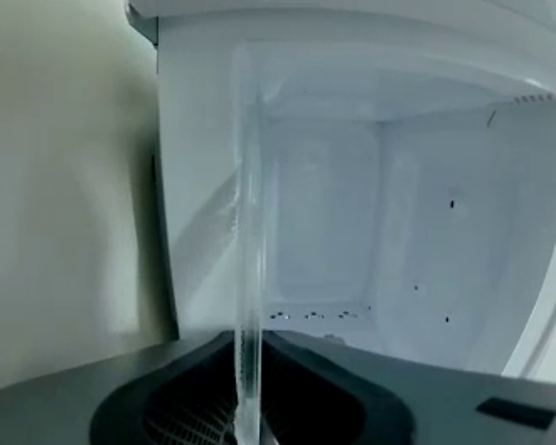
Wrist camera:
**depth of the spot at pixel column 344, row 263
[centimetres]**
It's 39.3 cm away.

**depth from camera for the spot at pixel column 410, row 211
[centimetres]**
It's 27.6 cm away.

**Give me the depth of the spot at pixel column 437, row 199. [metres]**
The depth is 0.232 m.

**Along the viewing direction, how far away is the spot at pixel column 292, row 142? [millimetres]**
It's 346 mm away.

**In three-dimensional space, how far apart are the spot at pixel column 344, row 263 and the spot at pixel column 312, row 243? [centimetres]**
Roughly 6.0 cm in a straight line.

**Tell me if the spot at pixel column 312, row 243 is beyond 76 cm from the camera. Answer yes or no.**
No

